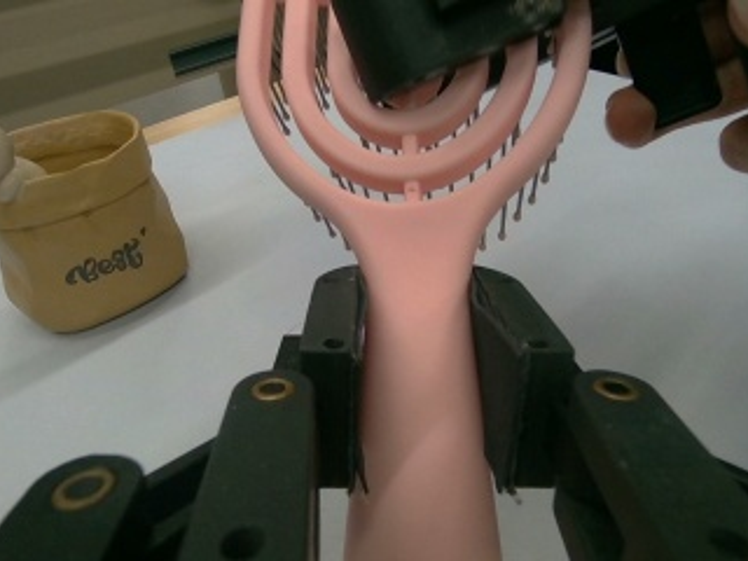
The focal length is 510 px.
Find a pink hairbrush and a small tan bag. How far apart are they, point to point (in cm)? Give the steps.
Pink hairbrush: pixel (424, 517), depth ≈ 7.7 cm
Small tan bag: pixel (85, 239), depth ≈ 21.5 cm
Gap in the image plane ≈ 13.8 cm
Depth gap = 21.5 - 7.7 = 13.8 cm
Total distance = √(gap in the image plane² + depth gap²) = √(13.8² + 13.8²) = 19.5 cm
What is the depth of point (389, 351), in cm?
8.5
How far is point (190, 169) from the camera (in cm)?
36.1
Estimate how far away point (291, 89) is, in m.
0.098
